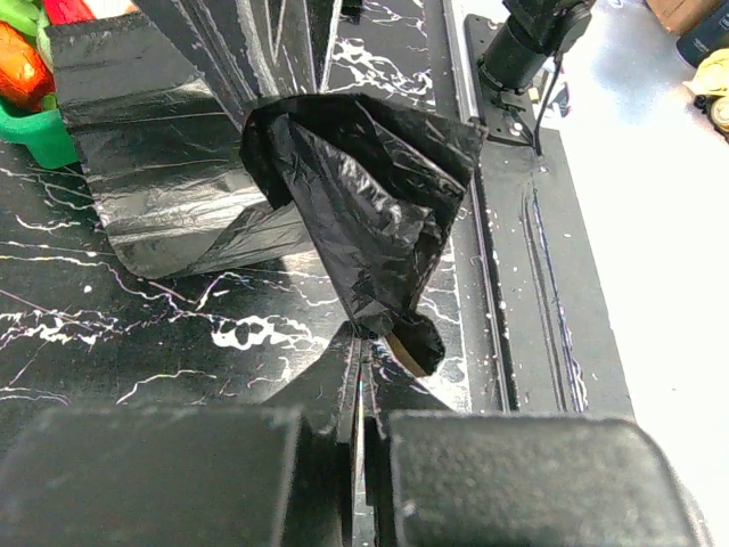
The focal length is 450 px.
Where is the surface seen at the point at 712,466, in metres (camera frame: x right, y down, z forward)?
(0.312, 0.170, 0.396)

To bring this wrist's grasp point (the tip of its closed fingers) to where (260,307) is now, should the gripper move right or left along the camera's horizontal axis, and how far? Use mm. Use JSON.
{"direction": "left", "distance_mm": 79}

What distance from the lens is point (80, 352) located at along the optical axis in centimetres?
29.0

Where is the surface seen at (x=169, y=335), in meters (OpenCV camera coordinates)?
(-0.139, 0.041, 0.311)

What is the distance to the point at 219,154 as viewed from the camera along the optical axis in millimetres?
324

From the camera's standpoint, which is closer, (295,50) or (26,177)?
(295,50)

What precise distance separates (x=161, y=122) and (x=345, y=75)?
0.748 feet

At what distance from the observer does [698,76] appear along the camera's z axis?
0.66 metres

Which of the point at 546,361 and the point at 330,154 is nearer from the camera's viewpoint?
the point at 330,154

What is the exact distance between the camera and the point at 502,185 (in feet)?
1.52

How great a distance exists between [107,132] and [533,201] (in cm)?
38.9

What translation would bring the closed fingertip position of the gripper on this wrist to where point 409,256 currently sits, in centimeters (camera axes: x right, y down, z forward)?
(1.2, -2.4, -4.8)

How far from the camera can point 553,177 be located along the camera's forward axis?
0.49 meters

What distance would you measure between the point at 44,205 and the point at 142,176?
80mm

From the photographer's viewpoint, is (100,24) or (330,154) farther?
(100,24)

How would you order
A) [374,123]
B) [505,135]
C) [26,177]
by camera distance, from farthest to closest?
[505,135] > [26,177] > [374,123]

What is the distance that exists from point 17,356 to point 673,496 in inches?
13.76

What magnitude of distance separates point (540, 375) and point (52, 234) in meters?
0.40

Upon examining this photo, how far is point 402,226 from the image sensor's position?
0.10 metres

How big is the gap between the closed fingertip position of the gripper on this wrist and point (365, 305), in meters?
0.03

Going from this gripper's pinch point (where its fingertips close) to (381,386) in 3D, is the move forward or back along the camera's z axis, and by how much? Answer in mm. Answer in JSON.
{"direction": "back", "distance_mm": 58}

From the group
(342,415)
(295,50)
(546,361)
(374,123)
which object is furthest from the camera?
(546,361)

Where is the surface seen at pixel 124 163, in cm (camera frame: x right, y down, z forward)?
(-16.6, -7.9, 30.4)

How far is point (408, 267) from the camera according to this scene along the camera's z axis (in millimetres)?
103

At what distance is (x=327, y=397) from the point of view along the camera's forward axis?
3.35 inches

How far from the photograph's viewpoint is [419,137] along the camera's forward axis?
94 millimetres

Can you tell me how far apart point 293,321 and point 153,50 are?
0.22m
